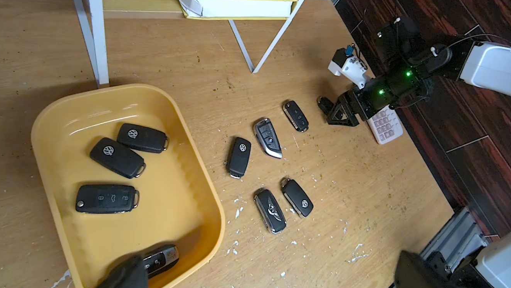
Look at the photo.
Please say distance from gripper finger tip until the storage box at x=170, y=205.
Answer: About 327mm.
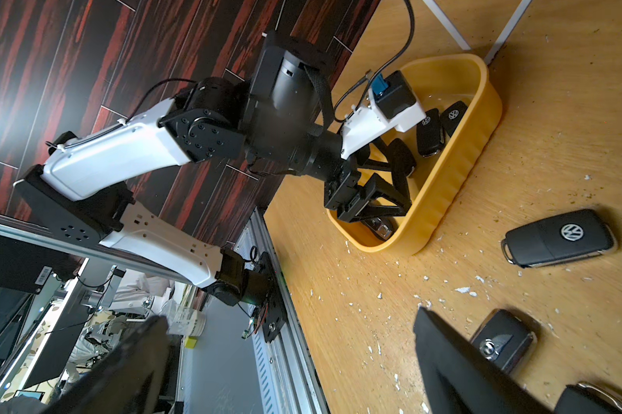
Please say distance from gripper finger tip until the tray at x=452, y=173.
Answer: About 271mm.
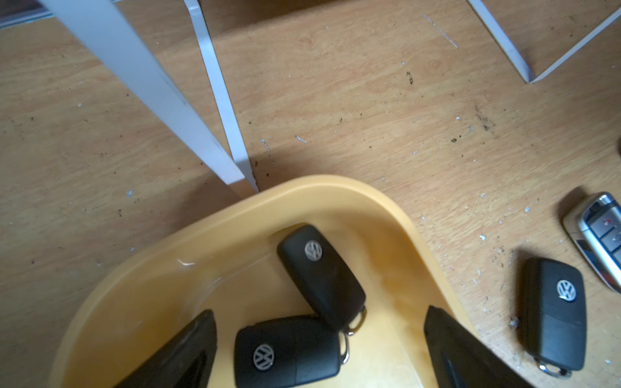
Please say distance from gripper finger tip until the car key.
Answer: About 50mm.
